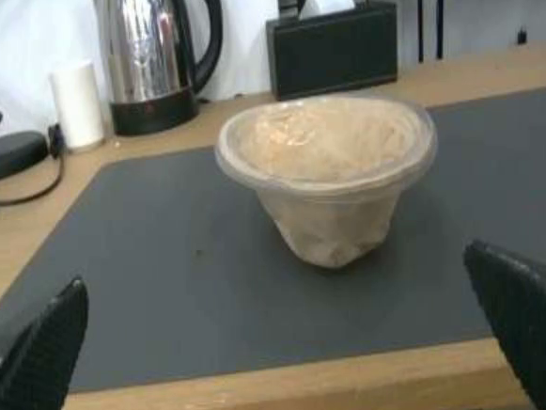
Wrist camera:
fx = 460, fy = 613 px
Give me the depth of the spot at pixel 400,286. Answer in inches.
The camera is 11.8 in from the spot at pixel 400,286.

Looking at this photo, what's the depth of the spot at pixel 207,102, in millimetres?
892 mm or so.

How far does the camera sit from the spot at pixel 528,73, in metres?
Somewhere near 0.713 m.

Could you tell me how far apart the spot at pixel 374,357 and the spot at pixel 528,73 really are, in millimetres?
Estimated: 605 mm.

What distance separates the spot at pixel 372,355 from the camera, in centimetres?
24.7 cm, roughly.

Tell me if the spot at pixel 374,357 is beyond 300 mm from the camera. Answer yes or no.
No.

